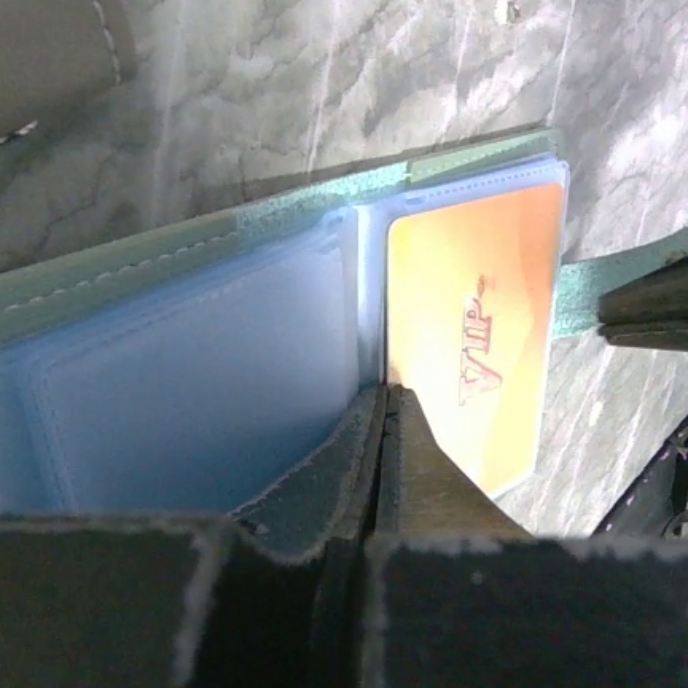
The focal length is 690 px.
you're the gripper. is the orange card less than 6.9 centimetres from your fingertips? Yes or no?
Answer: yes
